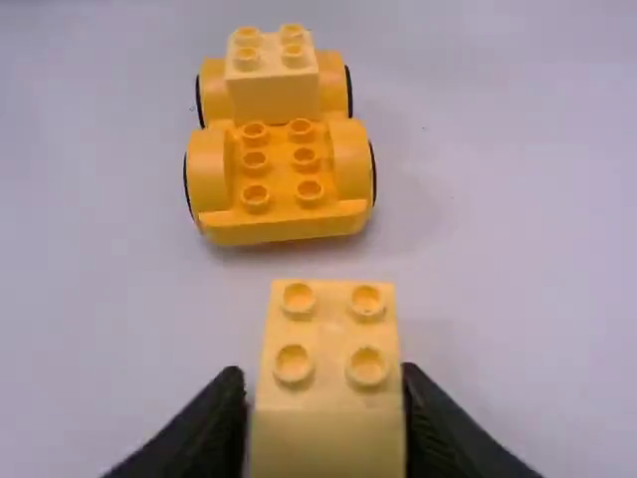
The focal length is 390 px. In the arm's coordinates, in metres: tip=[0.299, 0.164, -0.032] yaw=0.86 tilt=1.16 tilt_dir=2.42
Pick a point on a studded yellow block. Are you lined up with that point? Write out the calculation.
Studded yellow block: at (328, 415)
Going straight down, the gripper lands at: (322, 386)
Offset right in the image ≈ 0.001 m
Offset up in the image ≈ -0.010 m
Image right, in the arm's axes = (cos(yaw), sin(yaw)) = (cos(0.86), sin(0.86)) = (0.652, 0.758)
Image up, in the arm's axes = (-sin(yaw), cos(yaw)) = (-0.758, 0.652)
Move = offset right × image right + offset up × image up = 0.001 × (0.652, 0.758) + (-0.010) × (-0.758, 0.652) = (0.008, -0.006) m
Goal = tip + move = (0.299, 0.164) + (0.008, -0.006) = (0.307, 0.158) m
Length of the move = √(0.008² + (-0.006)²) = 0.010 m
Lined up (within 0.02 m)? 0.010 < 0.02, so yes
